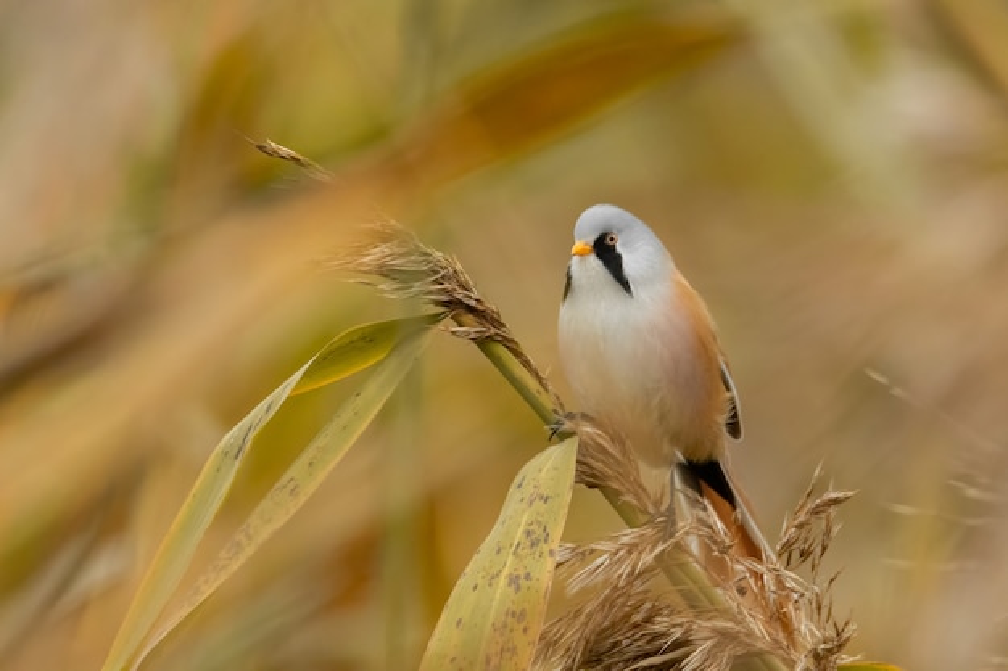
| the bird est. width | 5 centimetres. |
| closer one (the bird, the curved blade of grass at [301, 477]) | The curved blade of grass. |
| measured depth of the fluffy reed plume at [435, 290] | 50 centimetres. |
